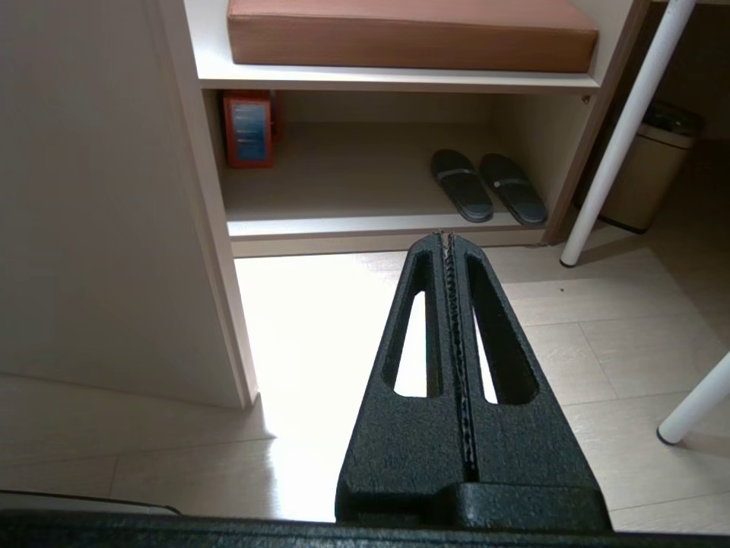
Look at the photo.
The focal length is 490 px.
Between the point at (x=324, y=304) and the point at (x=524, y=178), the one lying at greater depth is the point at (x=524, y=178).
The distance from the point at (x=563, y=356) to the point at (x=534, y=165) is 0.52 meters.
The image puts the point at (x=303, y=132) at a depth of 1.43 meters.
The point at (x=534, y=165) is at a depth of 1.26 meters.
The depth of the point at (x=249, y=95) exceeds that of the point at (x=563, y=356) by 0.18 meters.
